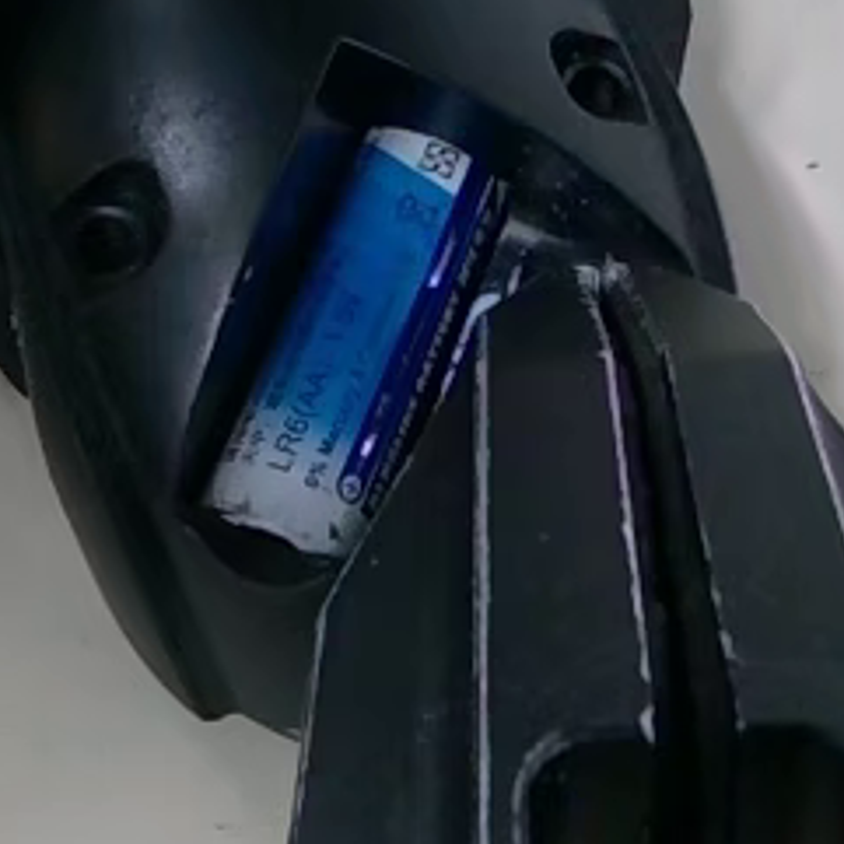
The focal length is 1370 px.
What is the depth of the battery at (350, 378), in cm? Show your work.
True size ≈ 3.3 cm
Edges: (279, 535), (455, 149)
Size in pixels = √((455 − 279)² + (535 − 149)²) = 424 px
Depth = focal length × true size ÷ size in pixels = 1370 × 3.3 ÷ 424 = 10.7 cm
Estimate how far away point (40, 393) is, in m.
0.11
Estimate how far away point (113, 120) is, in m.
0.11
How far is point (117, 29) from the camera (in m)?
0.11
